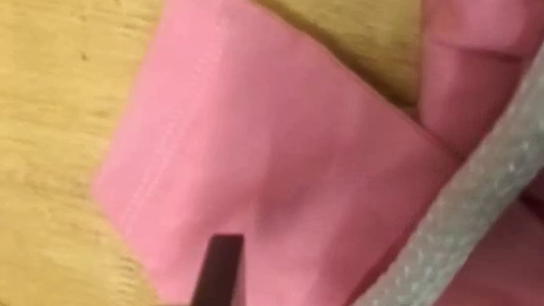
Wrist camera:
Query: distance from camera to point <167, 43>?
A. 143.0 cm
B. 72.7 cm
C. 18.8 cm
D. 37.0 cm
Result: C
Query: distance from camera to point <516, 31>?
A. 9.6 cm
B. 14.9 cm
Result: B
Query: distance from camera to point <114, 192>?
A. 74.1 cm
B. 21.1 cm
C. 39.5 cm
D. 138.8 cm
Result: B
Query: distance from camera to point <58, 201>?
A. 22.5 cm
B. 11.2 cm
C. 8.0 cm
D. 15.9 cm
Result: A
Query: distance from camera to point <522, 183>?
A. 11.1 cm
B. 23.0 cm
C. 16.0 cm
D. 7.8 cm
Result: C
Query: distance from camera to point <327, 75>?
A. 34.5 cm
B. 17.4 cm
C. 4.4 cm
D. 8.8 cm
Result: B
